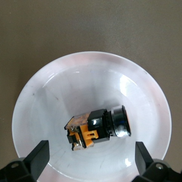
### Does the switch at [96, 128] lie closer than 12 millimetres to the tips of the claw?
No.

